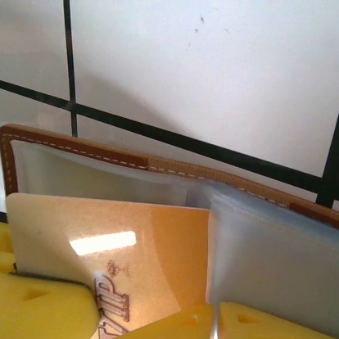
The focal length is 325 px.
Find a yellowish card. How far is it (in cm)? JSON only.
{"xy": [114, 246], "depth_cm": 9.2}
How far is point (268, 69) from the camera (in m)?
0.073
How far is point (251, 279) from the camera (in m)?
0.082
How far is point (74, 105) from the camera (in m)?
0.122
